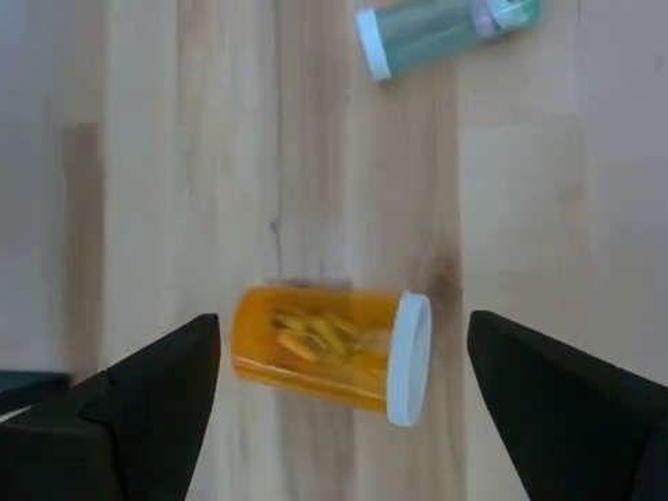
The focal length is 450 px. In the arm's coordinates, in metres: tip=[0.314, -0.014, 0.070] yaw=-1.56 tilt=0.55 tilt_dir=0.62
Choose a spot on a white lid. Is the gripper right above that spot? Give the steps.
White lid: at (411, 338)
Where the gripper would land: (383, 321)
Error right in the picture ≈ 0.012 m
Error up in the picture ≈ -0.004 m
Picture right, in the arm's axes = (cos(yaw), sin(yaw)) = (cos(-1.56), sin(-1.56)) = (0.011, -1.000)
Picture up, in the arm's axes = (-sin(yaw), cos(yaw)) = (1.000, 0.011)
Move = error right · picture right + error up · picture up = 0.012 · (0.011, -1.000) + (-0.004) · (1.000, 0.011) = (-0.004, -0.012) m
Target = tip + move = (0.314, -0.014) + (-0.004, -0.012) = (0.310, -0.026) m
Length of the move = √((-0.004)² + (-0.012)²) = 0.013 m
Lined up (within 0.02 m)? 0.013 < 0.02, so yes
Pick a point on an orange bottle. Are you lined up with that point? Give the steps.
Orange bottle: at (330, 343)
Where the gripper would land: (383, 321)
Error right in the picture ≈ -0.019 m
Error up in the picture ≈ -0.008 m
Picture right, in the arm's axes = (cos(yaw), sin(yaw)) = (cos(-1.56), sin(-1.56)) = (0.011, -1.000)
Picture up, in the arm's axes = (-sin(yaw), cos(yaw)) = (1.000, 0.011)
Move = error right · picture right + error up · picture up = -0.019 · (0.011, -1.000) + (-0.008) · (1.000, 0.011) = (-0.008, 0.019) m
Target = tip + move = (0.314, -0.014) + (-0.008, 0.019) = (0.306, 0.005) m
Length of the move = √((-0.008)² + 0.019²) = 0.021 m
Lined up (within 0.02 m)? 0.021 ≥ 0.02, so no
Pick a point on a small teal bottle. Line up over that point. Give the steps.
Small teal bottle: at (416, 32)
Where the gripper would land: (383, 321)
Error right in the picture ≈ 0.015 m
Error up in the picture ≈ 0.109 m
Picture right, in the arm's axes = (cos(yaw), sin(yaw)) = (cos(-1.56), sin(-1.56)) = (0.011, -1.000)
Picture up, in the arm's axes = (-sin(yaw), cos(yaw)) = (1.000, 0.011)
Move = error right · picture right + error up · picture up = 0.015 · (0.011, -1.000) + 0.109 · (1.000, 0.011) = (0.109, -0.014) m
Target = tip + move = (0.314, -0.014) + (0.109, -0.014) = (0.423, -0.028) m
Length of the move = √(0.109² + (-0.014)²) = 0.110 m
Already lined up (within 0.02 m)? 0.110 ≥ 0.02, so no
